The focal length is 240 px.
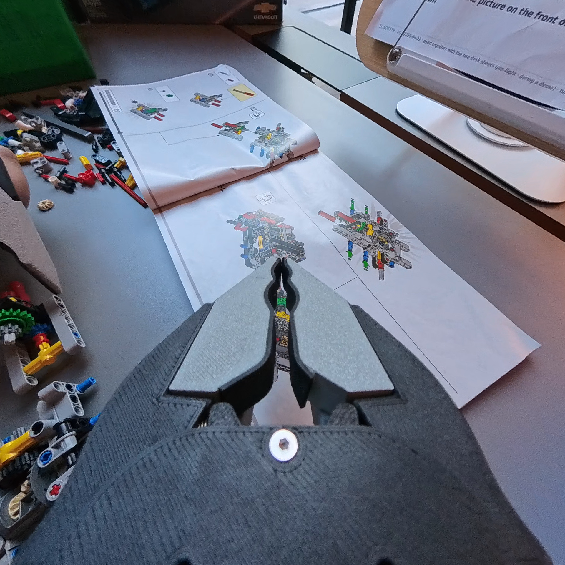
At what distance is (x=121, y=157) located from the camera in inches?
10.58

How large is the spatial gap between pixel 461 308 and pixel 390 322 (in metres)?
0.057

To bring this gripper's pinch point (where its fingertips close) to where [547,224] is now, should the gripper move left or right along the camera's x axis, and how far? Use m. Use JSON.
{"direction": "right", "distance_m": 0.256}

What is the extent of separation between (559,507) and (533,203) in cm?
24.9

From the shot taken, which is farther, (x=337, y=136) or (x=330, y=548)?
(x=337, y=136)

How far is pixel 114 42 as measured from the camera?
42.4 centimetres

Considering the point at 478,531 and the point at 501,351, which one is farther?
the point at 501,351

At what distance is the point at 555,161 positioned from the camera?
0.261 metres

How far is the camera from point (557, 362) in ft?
0.531

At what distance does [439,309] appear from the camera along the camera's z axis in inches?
7.02

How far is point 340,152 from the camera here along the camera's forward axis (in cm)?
27.4

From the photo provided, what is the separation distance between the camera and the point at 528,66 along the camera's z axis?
179 mm

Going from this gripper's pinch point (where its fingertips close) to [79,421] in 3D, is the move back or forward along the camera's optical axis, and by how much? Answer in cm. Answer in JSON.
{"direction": "back", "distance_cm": 2.1}

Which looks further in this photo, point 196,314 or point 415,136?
point 415,136

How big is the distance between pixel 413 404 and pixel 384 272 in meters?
0.146

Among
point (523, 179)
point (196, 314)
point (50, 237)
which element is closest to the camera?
point (196, 314)

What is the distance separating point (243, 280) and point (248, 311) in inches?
0.88

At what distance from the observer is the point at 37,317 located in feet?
0.531

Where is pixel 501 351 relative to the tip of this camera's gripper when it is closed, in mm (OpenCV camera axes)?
(151, 62, 10)

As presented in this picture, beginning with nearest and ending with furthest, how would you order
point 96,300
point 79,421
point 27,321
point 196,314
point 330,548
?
point 330,548 → point 196,314 → point 79,421 → point 27,321 → point 96,300

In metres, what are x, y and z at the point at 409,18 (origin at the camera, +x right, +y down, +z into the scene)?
(0.118, -0.245, 0.219)

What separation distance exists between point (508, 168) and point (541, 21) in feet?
0.393

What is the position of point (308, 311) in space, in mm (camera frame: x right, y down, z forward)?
(10, 11, 92)

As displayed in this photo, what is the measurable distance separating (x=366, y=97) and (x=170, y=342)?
0.414m

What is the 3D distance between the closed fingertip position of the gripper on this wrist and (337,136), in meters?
0.224

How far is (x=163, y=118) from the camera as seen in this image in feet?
0.969

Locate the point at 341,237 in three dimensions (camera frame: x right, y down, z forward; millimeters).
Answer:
(52, -40, 210)
